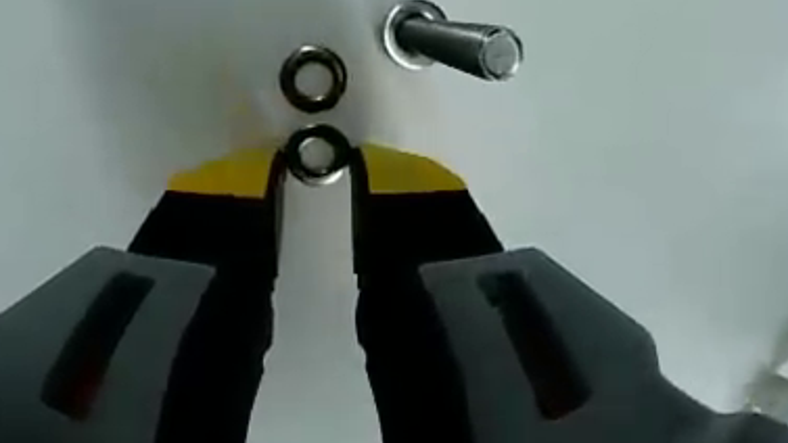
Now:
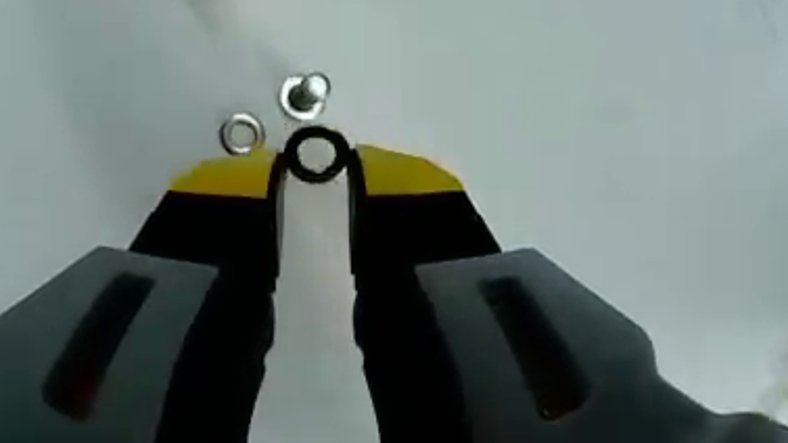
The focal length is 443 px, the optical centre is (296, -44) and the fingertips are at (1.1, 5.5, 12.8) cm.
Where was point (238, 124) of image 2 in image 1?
[310, 61]
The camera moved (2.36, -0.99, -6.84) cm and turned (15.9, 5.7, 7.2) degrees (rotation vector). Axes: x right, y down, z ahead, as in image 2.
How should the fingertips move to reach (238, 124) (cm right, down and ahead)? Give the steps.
In image 1: (310, 61)
Lens distortion: too large to triangulate
Estimated depth: about 18.2 cm
Right of the camera: about -2.5 cm
Down from the camera: about 7.4 cm
From the fingertips = (right, down, depth) - fingertips = (-2.5, 7.4, 18.2) - (1.1, 5.5, 12.8) = (-3.6, 1.9, 5.4) cm
Is that point where the fingertips would close? no
